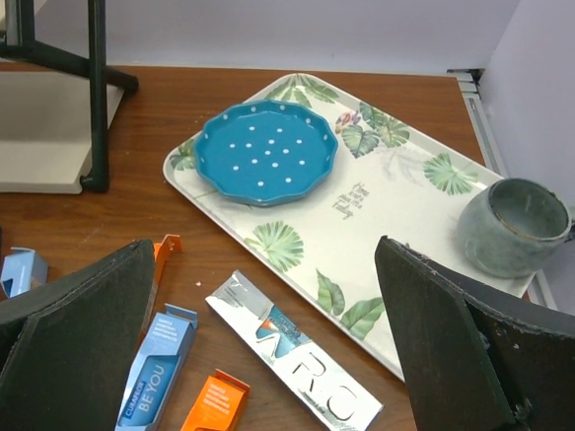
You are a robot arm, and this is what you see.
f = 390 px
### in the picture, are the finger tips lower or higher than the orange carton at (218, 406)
Higher.

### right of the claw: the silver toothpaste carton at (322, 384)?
Yep.

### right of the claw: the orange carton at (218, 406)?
Nope.

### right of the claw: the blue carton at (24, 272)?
Nope.

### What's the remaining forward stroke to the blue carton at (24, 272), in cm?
Around 12.4 cm.

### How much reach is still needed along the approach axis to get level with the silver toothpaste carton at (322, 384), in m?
Around 0.011 m.

